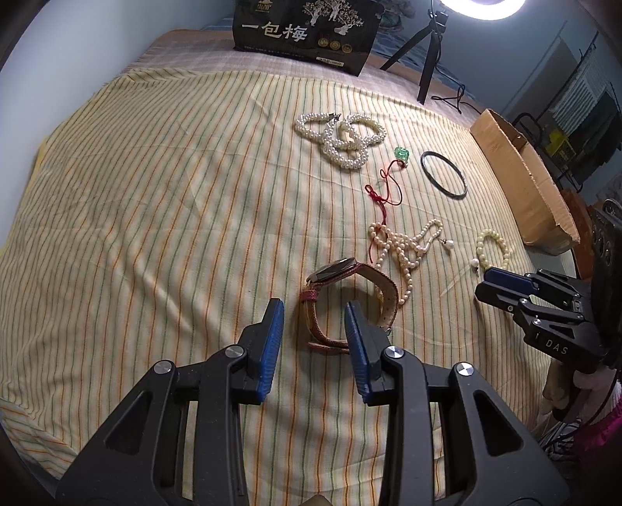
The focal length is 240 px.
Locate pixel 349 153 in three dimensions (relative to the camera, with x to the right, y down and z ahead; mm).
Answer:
(37, -90, 220)

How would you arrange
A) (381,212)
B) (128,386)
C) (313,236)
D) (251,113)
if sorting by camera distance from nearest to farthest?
(128,386) < (313,236) < (381,212) < (251,113)

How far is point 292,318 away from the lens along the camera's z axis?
14.1 cm

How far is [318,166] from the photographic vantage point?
19.9 centimetres

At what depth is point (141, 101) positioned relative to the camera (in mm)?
190

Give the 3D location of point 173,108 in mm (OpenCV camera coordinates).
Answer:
(-147, -146, 193)

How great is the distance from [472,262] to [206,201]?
238 mm

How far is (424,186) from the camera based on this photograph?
22.5cm

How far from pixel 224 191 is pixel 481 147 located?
42.0cm

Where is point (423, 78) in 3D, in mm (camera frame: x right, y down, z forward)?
(208, -313, 333)

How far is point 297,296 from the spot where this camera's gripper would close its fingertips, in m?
0.02

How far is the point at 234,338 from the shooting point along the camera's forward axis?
0.415 ft

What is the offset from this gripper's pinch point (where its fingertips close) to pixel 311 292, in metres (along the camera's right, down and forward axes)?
(0.000, -0.009, 0.000)

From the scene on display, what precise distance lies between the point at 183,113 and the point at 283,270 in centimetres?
19.5

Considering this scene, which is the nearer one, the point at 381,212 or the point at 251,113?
the point at 381,212

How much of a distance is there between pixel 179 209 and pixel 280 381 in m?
0.13

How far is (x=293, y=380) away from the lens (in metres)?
0.12

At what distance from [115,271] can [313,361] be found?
142 mm

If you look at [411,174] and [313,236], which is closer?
[313,236]

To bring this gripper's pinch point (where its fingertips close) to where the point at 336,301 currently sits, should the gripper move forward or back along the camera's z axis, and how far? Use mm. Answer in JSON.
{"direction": "forward", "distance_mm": 22}

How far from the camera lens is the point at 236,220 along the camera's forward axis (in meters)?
0.16

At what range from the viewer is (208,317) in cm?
12.7

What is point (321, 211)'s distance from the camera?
0.18 meters

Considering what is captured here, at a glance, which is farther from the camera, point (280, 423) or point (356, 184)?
point (356, 184)

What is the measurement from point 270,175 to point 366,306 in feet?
0.40

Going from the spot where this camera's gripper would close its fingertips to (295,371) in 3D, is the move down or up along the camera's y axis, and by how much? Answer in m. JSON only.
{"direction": "down", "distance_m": 0.038}

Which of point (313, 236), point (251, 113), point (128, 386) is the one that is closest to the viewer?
point (128, 386)
